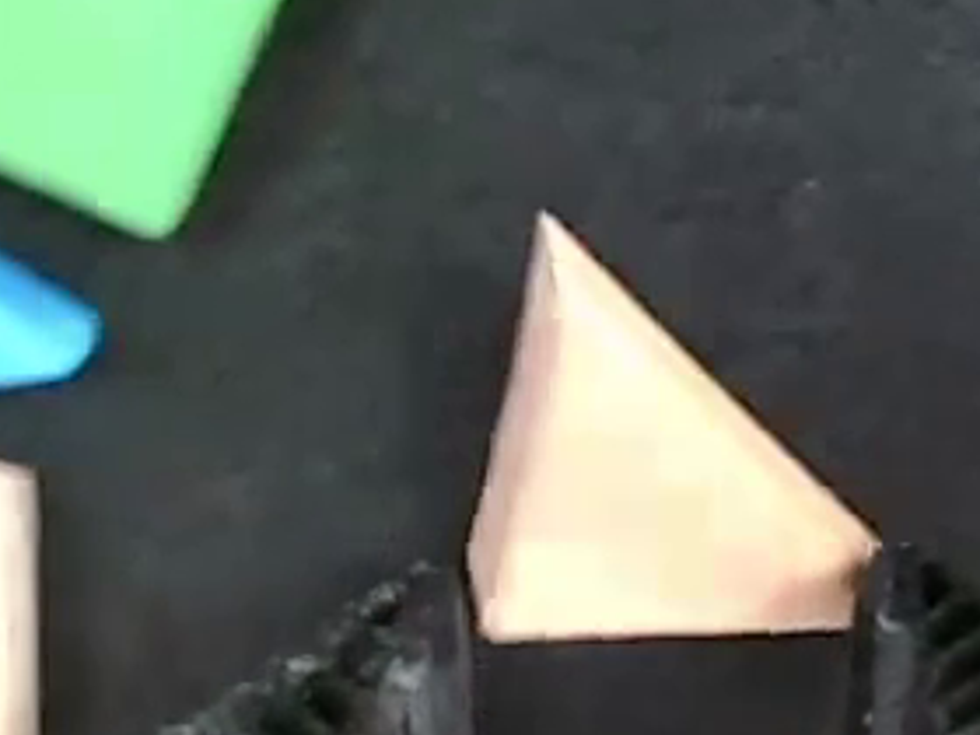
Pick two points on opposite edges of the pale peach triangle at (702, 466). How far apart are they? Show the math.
Actual size ≈ 2.8 cm
Edge pixels: (497, 423), (835, 495)
Size in the image = sqrt((835 - 497)^2 + (495 - 423)^2) = 346 px
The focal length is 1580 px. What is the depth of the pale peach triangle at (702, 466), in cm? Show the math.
Depth = focal length * actual size / size in the image = 1580 * 2.8 / 346 = 12.8 cm
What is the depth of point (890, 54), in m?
0.120
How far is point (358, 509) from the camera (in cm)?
13.1
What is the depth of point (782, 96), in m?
0.120
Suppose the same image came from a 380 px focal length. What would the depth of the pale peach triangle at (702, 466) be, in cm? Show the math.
Depth = focal length * actual size / size in the image = 380 * 2.8 / 346 = 3.1 cm
